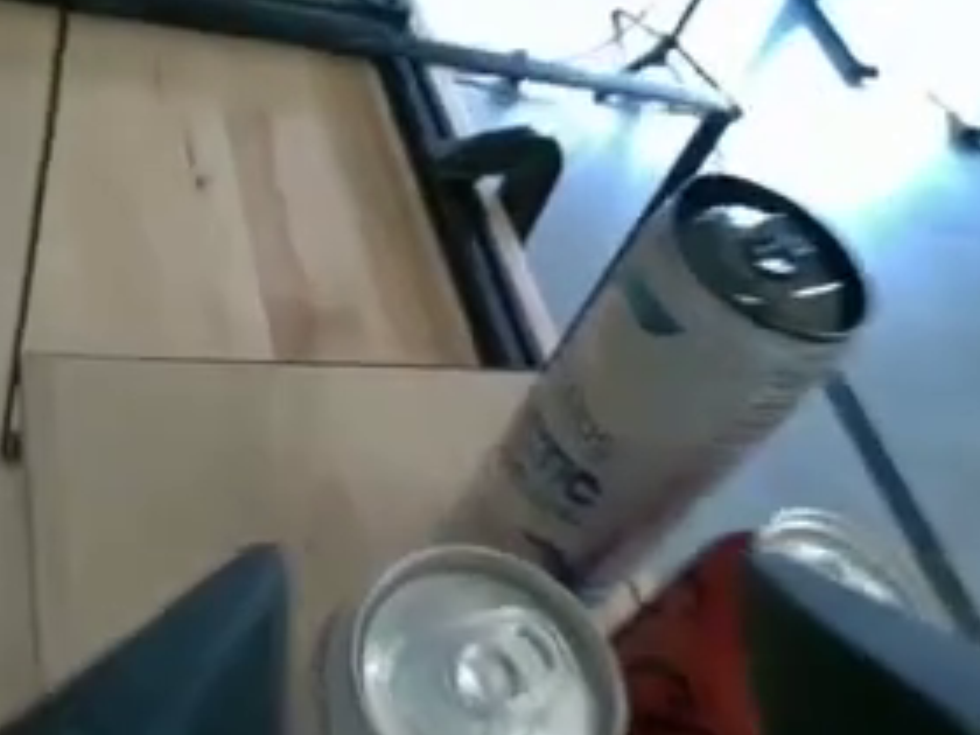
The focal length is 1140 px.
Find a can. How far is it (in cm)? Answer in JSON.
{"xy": [722, 316], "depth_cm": 25.6}
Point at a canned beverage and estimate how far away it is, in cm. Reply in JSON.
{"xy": [460, 733], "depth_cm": 20.0}
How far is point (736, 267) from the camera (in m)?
0.264
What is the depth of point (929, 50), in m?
3.321
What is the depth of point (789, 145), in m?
2.637
